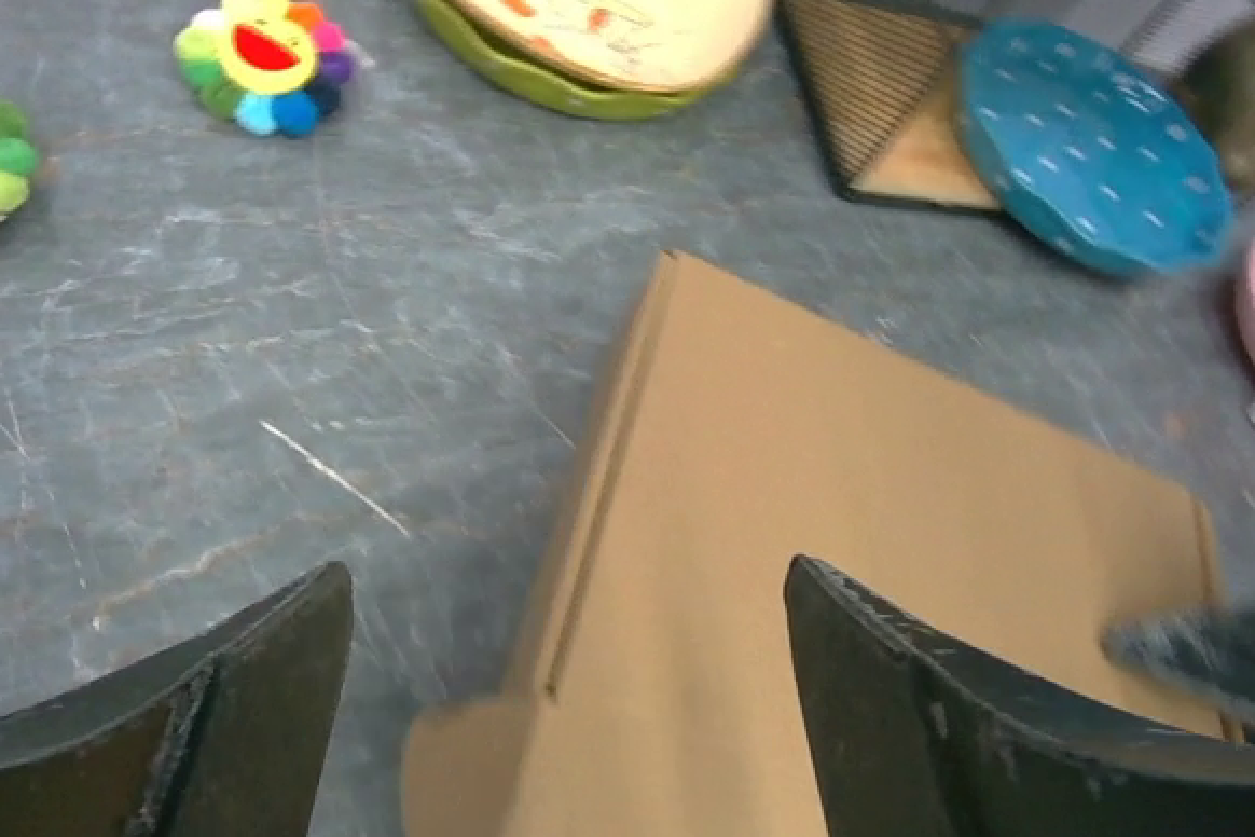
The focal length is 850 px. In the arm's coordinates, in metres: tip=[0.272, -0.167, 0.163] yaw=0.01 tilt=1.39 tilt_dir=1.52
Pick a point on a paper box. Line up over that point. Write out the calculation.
Paper box: pixel (619, 814)
Going straight down, the gripper lands at: (433, 741)
Error right in the image: about 0.044 m
Error up in the image: about -0.026 m
Image right, in the arm's axes = (cos(yaw), sin(yaw)) = (cos(0.01), sin(0.01)) = (1.000, 0.010)
Image up, in the arm's axes = (-sin(yaw), cos(yaw)) = (-0.010, 1.000)
Move = error right * image right + error up * image up = 0.044 * (1.000, 0.010) + (-0.026) * (-0.010, 1.000) = (0.044, -0.026) m
Target = tip + move = (0.272, -0.167) + (0.044, -0.026) = (0.316, -0.193) m
Distance to move = sqrt(0.044^2 + (-0.026)^2) = 0.051 m
Lined up to begin with (within 0.02 m)? 0.051 >= 0.02, so no
